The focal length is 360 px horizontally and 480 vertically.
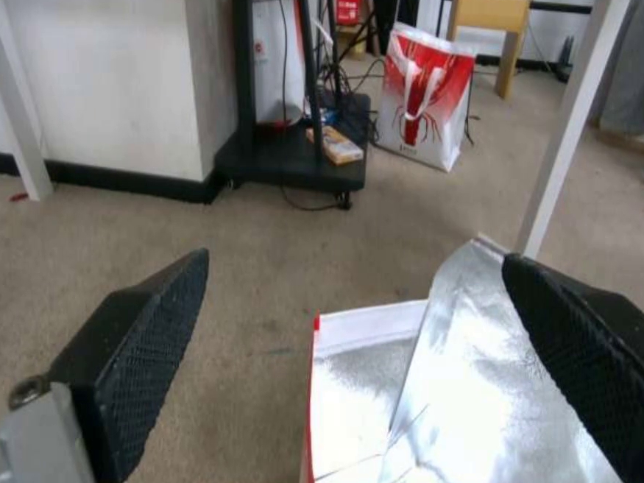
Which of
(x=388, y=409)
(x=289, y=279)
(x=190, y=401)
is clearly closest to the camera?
(x=388, y=409)

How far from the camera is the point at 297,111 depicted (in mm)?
1084

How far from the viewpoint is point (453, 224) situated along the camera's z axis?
3.220ft

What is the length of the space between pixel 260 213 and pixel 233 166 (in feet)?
0.419

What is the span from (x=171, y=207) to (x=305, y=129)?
0.458 meters

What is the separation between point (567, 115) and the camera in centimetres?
60.4

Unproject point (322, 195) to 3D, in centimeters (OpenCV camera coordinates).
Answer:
(0.1, -10.0, 103.7)

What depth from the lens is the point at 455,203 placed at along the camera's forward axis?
107.3 cm

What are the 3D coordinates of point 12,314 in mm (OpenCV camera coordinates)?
(-573, 100, 655)

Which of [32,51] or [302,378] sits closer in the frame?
[302,378]

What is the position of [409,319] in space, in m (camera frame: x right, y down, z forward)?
(0.064, 0.043, 0.260)

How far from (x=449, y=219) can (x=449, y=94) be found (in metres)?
0.324

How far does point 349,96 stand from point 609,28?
97.8 centimetres

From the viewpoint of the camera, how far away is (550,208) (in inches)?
26.63

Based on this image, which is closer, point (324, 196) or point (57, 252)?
point (57, 252)

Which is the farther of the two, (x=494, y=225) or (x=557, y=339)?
(x=494, y=225)

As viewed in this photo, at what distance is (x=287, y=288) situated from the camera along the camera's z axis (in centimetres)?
75.1

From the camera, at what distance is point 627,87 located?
4.854ft

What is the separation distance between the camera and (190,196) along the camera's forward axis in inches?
37.70

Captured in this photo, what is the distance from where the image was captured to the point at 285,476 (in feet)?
1.539

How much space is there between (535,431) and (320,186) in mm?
711

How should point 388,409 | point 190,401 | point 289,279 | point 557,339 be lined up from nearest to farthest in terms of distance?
point 557,339, point 388,409, point 190,401, point 289,279

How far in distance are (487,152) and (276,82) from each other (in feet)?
2.825
